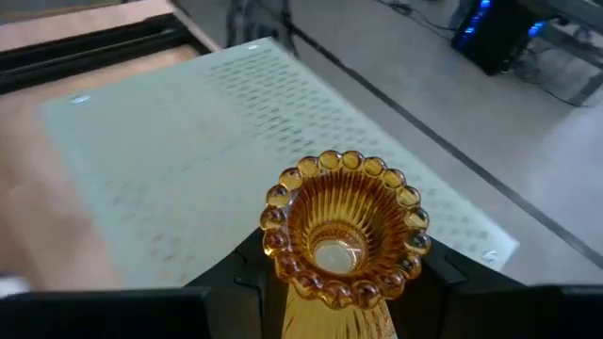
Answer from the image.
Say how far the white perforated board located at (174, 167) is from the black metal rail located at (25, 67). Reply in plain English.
The straight-line distance between the white perforated board located at (174, 167) and the black metal rail located at (25, 67) is 41.6 cm.
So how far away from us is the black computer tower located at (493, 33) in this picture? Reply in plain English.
Seen from the camera, the black computer tower located at (493, 33) lies at a depth of 215.2 cm.
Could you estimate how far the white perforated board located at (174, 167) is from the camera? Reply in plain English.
The distance from the camera to the white perforated board located at (174, 167) is 22.3 cm.
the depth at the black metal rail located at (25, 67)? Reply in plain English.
The depth of the black metal rail located at (25, 67) is 44.6 cm.
